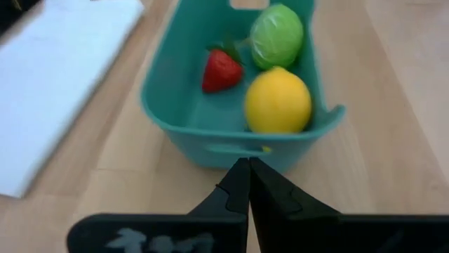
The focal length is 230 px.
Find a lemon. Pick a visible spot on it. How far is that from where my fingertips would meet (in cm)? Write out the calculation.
Where the fingertips would meet: pixel (247, 166), depth ≈ 10.9 cm
Lemon: pixel (278, 100), depth ≈ 15.1 cm
Forward = object depth - fingertip depth = 15.1 - 10.9 = 4.2 cm
Right of the fingertips ≈ 2.5 cm
Down from the fingertips ≈ -3.6 cm
Distance = √(forward² + right² + down²) = √(4.2² + 2.5² + (-3.6)²) = 6.1 cm
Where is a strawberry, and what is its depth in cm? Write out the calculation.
Position in the image: (223, 71)
Opposite edges: (205, 71), (241, 61)
Size in pixels = √((241 - 205)² + (71 - 61)²) = 37 px
True size ≈ 3.1 cm
Depth = focal length × true size / size in pixels = 230 × 3.1 / 37 = 19.3 cm
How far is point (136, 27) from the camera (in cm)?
27.6
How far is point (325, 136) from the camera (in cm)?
18.0
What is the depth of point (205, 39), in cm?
21.3
